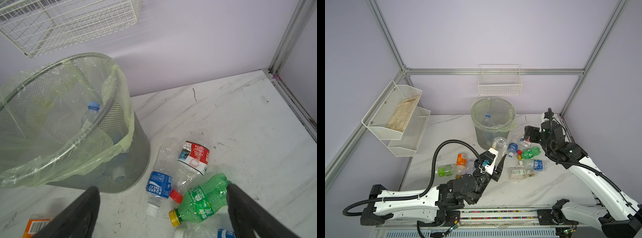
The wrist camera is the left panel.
The red-labelled bottle at (195, 156) is to the right of the end effector, true? Return a boolean. true
Sideways, where's the green bottle at (201, 199) compared to the fingertips (millimeters)? 88 right
In this image, how far are the gripper's fingertips from the blue-labelled bottle at (159, 185) (millimeters)? 260
What's the depth of the red-labelled bottle at (195, 156) in this frame (millimeters)? 369
